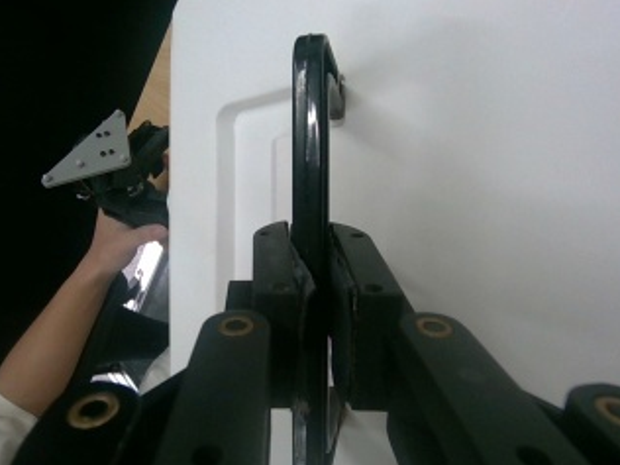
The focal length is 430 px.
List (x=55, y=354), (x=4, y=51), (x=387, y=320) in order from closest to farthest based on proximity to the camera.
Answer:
1. (x=387, y=320)
2. (x=55, y=354)
3. (x=4, y=51)

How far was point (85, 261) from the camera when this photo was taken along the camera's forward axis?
1.484 ft

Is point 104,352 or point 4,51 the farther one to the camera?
point 4,51

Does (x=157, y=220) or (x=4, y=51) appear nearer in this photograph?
(x=157, y=220)

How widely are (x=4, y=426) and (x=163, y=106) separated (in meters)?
0.433

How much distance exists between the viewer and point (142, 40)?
1128mm

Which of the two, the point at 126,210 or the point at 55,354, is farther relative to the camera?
the point at 55,354

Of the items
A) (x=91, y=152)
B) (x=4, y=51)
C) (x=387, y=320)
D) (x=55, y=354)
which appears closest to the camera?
(x=387, y=320)

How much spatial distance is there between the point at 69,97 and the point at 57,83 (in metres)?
0.042

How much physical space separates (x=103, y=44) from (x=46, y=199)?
44.5 cm

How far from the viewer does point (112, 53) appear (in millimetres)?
1097

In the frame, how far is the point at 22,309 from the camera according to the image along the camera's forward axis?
119.9 cm

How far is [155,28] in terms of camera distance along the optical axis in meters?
1.133

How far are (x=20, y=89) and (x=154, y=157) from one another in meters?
0.837

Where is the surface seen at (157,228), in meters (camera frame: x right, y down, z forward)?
(-0.148, -0.004, 0.402)

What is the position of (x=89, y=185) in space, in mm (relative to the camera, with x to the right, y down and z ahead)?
(-208, -44, 383)

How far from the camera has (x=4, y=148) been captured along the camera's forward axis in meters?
0.995

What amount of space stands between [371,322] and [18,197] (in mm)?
1262

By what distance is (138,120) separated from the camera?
54.3 cm

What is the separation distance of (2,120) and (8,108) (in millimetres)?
32

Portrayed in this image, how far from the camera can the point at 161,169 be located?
0.422 meters

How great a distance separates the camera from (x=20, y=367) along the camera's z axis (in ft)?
1.599

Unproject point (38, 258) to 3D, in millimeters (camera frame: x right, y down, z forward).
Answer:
(-785, 74, 1162)
